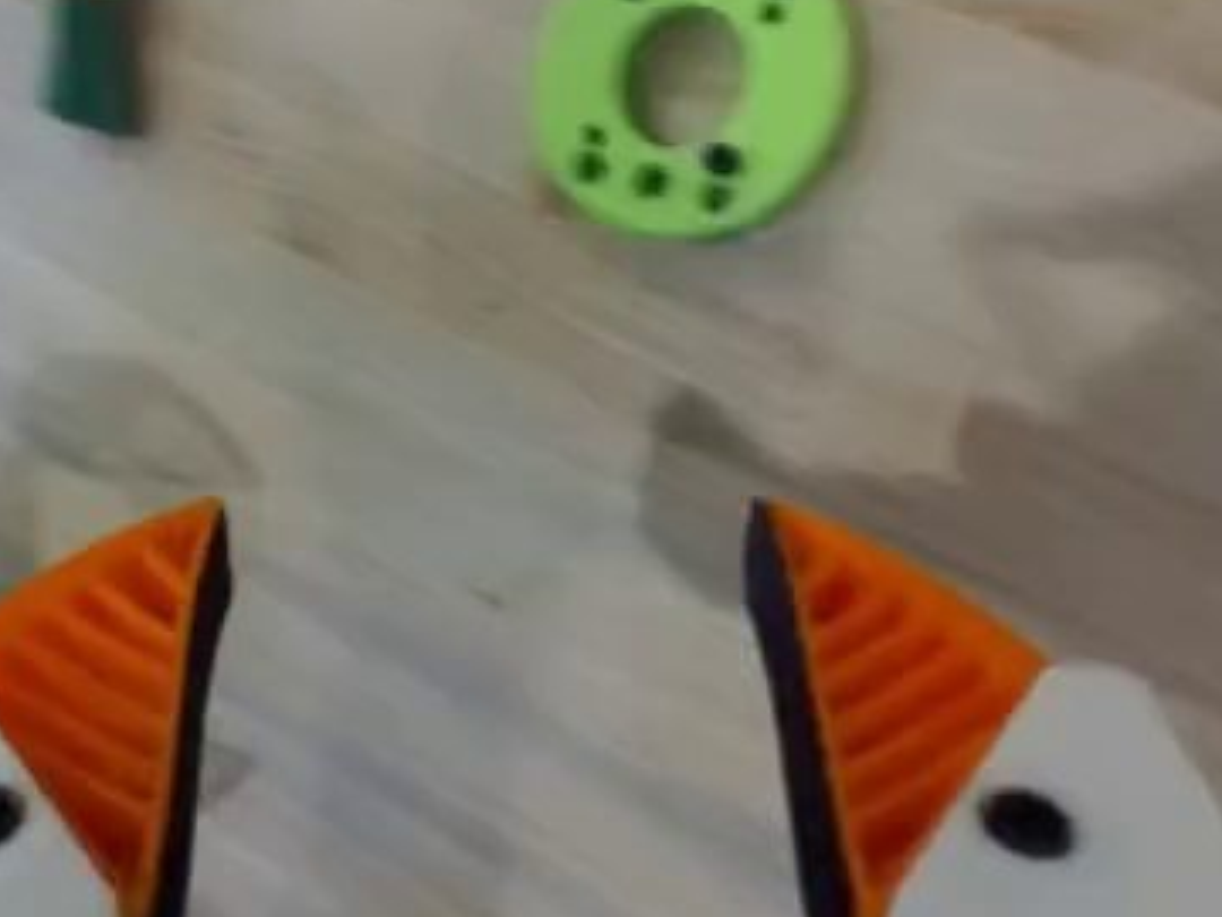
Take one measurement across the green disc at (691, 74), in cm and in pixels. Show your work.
Physical size ≈ 8.7 cm
Edges: (538, 74), (853, 74)
Size in the image = 853 - 538 = 315 px
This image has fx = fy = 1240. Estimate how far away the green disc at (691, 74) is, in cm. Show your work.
Depth = focal length * physical size / size in the image = 1240 * 8.7 / 315 = 34.2 cm
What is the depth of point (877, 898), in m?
0.13
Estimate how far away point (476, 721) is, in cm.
41.7
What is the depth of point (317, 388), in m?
0.42
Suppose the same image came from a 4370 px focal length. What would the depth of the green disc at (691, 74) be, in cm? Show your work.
Depth = focal length * physical size / size in the image = 4370 * 8.7 / 315 = 120.7 cm
